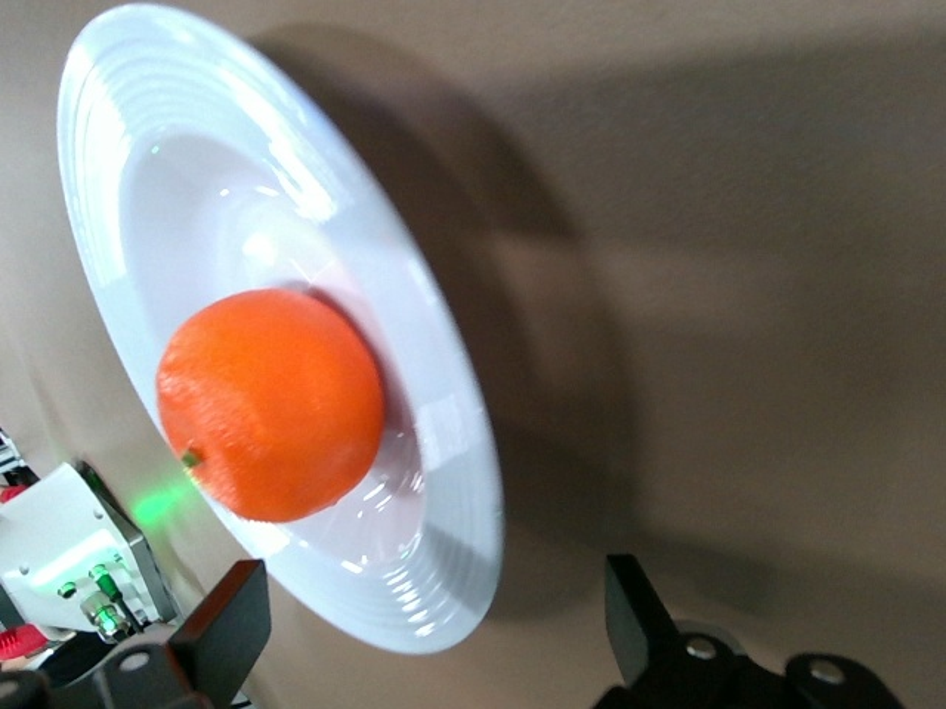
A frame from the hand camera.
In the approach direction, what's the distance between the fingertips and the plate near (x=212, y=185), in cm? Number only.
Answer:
3.8
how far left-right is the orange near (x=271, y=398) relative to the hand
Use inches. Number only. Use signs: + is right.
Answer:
-1.8
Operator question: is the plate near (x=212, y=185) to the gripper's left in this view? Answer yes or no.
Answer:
yes
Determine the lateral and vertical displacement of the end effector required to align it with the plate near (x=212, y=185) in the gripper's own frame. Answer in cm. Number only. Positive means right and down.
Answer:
-7.6, -11.3
